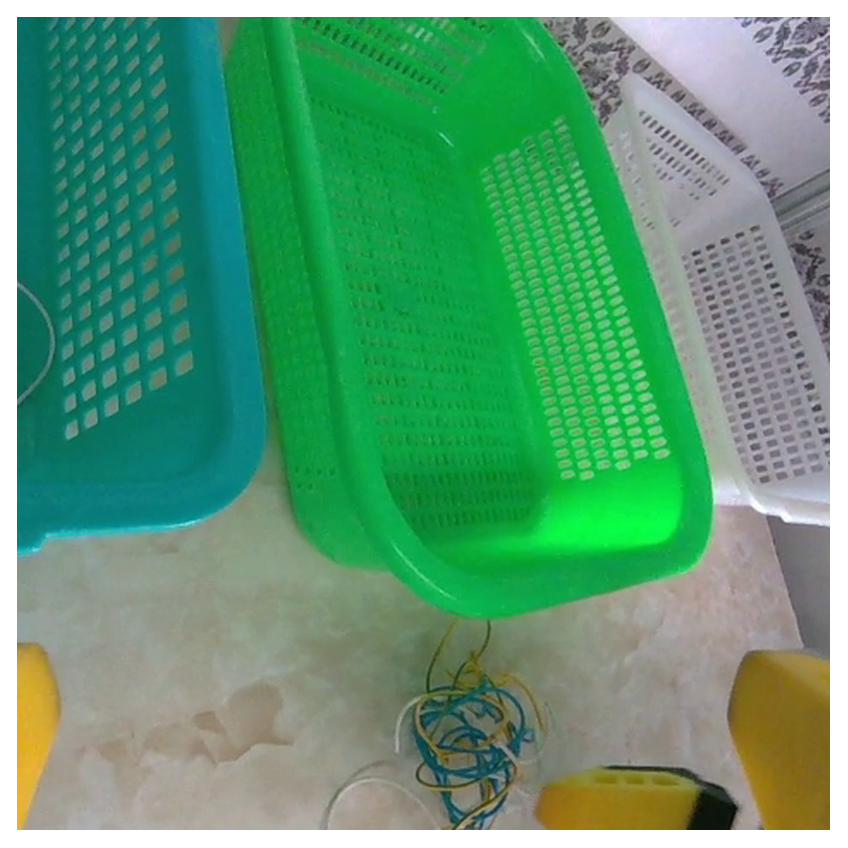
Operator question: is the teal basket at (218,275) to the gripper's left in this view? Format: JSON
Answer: {"result": true}
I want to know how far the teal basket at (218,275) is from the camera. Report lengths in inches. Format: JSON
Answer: {"result_in": 8.0}
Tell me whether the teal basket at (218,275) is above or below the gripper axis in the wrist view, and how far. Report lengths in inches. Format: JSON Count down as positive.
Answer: {"down_in": -1.0}
